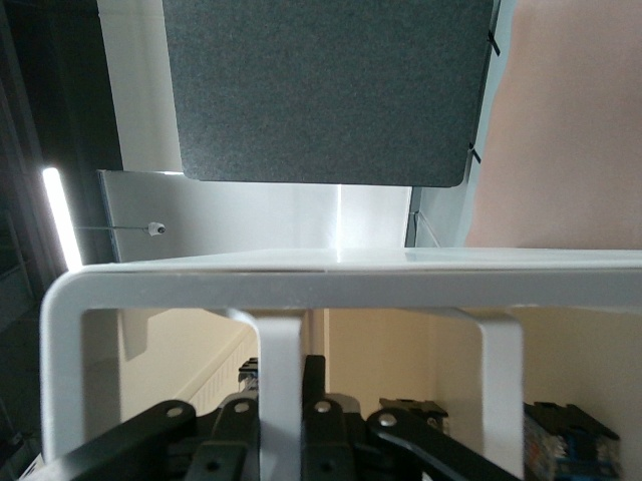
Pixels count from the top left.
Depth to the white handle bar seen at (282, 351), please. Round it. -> about 4 in
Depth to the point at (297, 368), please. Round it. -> about 4 in
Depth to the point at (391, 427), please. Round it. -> about 4 in
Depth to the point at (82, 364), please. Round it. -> about 4 in
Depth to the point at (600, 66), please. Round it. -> about 12 in
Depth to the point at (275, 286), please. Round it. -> about 4 in
